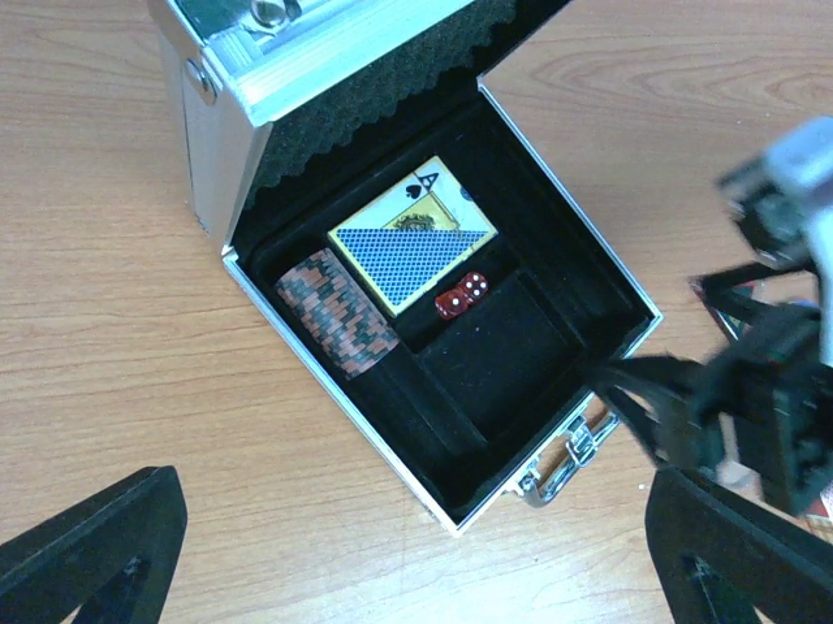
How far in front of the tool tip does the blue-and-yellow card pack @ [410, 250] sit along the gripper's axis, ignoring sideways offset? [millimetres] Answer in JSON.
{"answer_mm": 231}
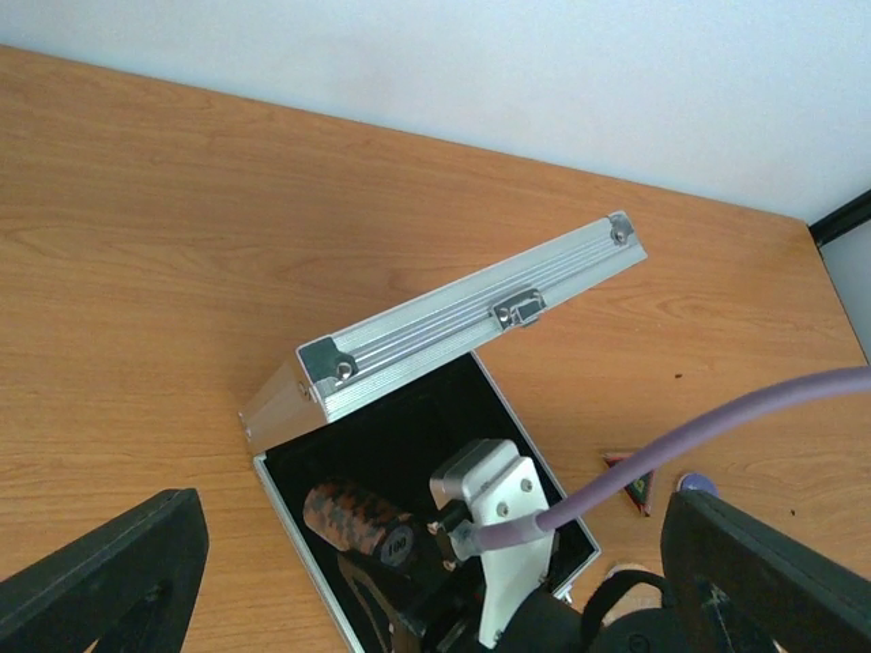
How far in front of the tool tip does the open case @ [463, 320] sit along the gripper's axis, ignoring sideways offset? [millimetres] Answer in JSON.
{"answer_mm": 138}
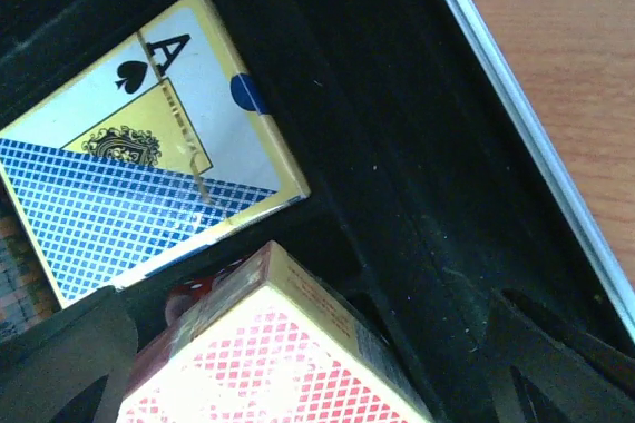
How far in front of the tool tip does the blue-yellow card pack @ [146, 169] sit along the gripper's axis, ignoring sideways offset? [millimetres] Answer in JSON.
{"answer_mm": 40}
